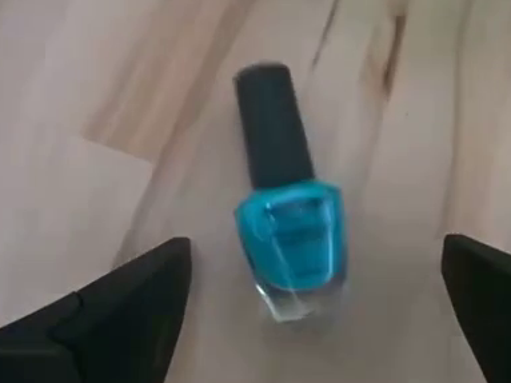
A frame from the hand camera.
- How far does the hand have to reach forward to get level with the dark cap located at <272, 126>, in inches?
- Roughly 0.5 in ahead of the tips.
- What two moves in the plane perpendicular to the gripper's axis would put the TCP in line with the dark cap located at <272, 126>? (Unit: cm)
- Go 1.3 cm left and 2.9 cm up.
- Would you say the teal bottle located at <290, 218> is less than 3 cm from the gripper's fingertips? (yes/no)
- Yes.
